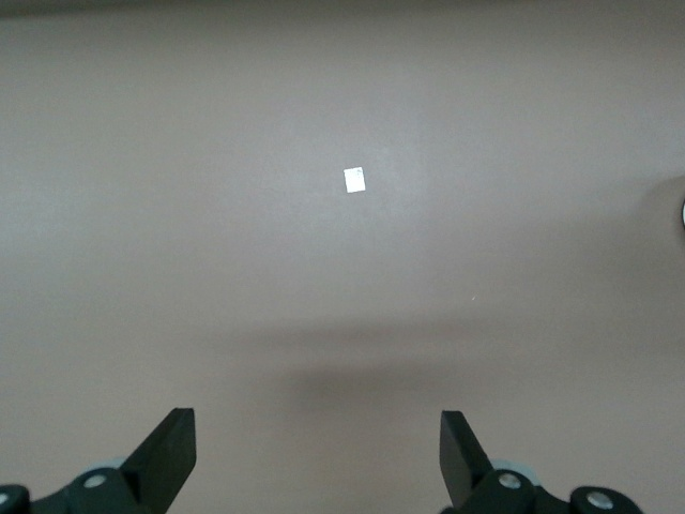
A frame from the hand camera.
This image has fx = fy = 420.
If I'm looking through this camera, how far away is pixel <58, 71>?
556 mm
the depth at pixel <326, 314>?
567 mm
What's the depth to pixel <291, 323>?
570 mm
